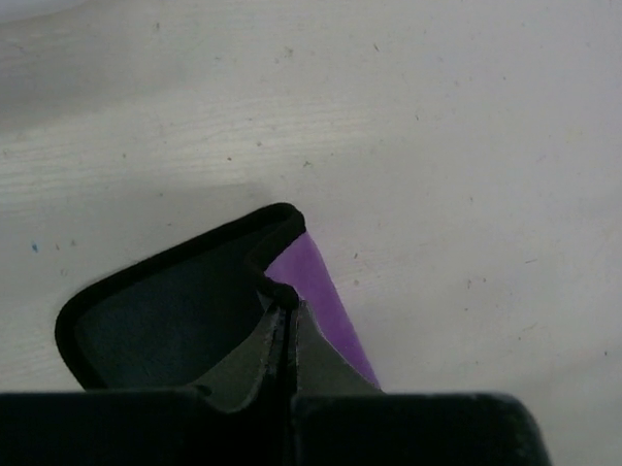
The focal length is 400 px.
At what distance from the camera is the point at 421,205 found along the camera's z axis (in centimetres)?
28.7

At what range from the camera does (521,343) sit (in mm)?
338

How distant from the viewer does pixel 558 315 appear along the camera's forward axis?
34.8cm

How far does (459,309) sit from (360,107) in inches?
6.75

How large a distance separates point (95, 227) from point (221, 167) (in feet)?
0.251

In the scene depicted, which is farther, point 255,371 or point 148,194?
point 148,194

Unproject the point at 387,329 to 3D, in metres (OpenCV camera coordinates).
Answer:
(0.056, 0.070, 0.291)

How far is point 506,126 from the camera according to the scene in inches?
11.93

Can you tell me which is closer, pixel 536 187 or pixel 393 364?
pixel 393 364

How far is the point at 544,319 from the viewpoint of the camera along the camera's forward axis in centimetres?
34.3

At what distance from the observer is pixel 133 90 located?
8.59 inches

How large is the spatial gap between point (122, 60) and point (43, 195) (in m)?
0.083

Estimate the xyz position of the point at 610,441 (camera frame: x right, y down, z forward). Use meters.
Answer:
(0.302, 0.211, 0.396)

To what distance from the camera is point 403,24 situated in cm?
26.5

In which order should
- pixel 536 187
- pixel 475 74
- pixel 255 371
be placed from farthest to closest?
pixel 536 187 → pixel 475 74 → pixel 255 371

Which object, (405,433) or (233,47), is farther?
(233,47)

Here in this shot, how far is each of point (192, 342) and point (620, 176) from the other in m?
0.382

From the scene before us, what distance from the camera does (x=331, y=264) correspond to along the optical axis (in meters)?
0.270

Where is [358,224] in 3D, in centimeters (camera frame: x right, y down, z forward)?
(3.2, -0.6, 27.3)

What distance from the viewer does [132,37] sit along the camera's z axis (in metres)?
0.215

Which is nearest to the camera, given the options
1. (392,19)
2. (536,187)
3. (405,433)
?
(405,433)

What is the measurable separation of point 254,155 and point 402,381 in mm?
199

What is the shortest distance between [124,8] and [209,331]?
0.186 m
